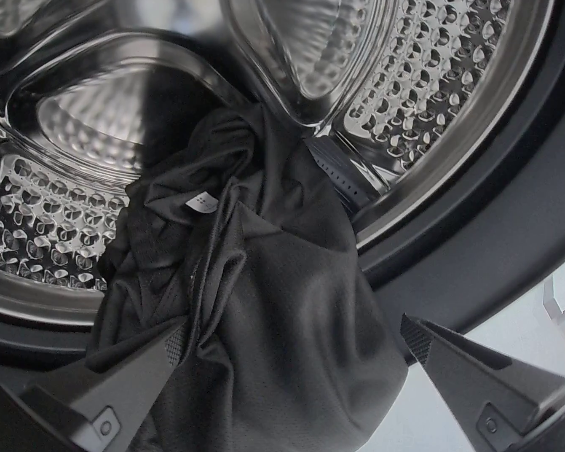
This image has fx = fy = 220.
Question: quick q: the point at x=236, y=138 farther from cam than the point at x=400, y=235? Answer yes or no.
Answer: yes

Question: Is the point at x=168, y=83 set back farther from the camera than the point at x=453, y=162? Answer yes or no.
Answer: yes

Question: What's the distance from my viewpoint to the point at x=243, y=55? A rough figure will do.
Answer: 19 centimetres

